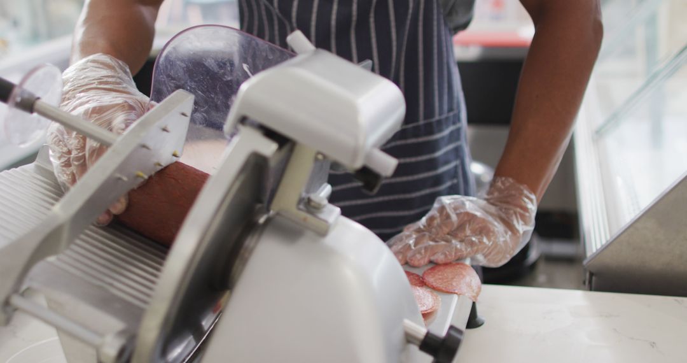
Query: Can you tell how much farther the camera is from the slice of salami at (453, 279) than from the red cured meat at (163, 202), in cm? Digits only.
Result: 18.2
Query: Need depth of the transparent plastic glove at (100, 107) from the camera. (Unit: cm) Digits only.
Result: 103.6
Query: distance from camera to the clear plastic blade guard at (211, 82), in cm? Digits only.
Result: 103.0
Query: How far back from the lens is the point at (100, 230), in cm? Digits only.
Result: 94.0
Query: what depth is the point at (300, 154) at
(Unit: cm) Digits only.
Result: 84.0
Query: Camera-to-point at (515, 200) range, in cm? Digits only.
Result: 130.5
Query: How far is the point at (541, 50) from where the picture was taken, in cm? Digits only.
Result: 140.1
